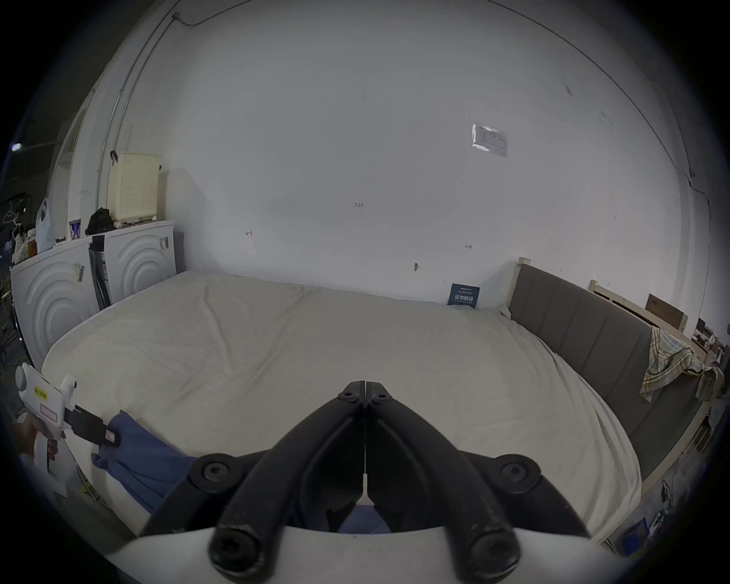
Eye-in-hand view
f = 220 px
- the point at (494, 419) camera depth: 15.5 inches
- depth at the point at (287, 317): 30.2 inches
- camera range to the point at (439, 240): 42.5 inches
- est. distance the point at (264, 200) to the point at (521, 294): 58.9 inches
- estimated depth of the point at (521, 294): 37.2 inches
- the point at (326, 283) observed depth: 47.1 inches
- sensor-to-point at (520, 263) distance: 39.1 inches
